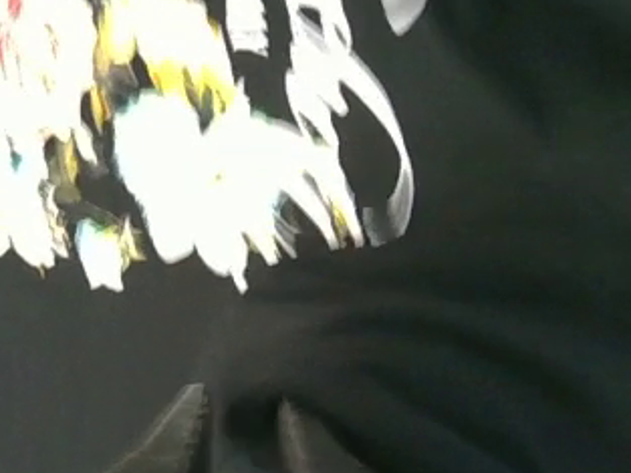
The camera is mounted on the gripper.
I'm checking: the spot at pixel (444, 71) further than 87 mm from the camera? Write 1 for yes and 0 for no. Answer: 1
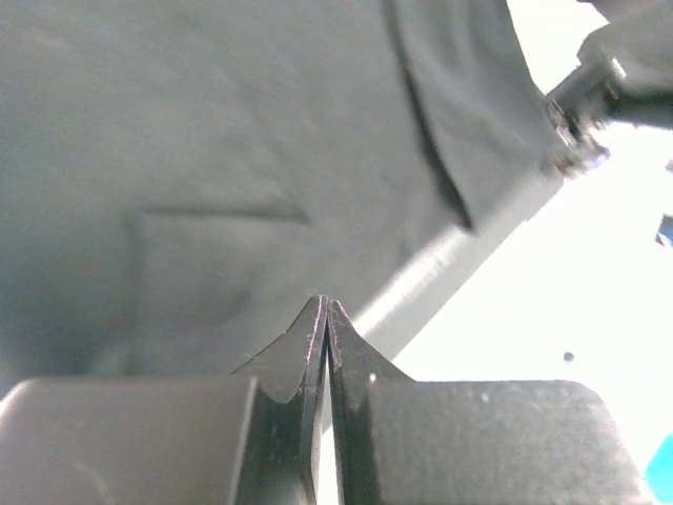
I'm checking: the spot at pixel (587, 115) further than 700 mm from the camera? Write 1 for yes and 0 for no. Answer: 0
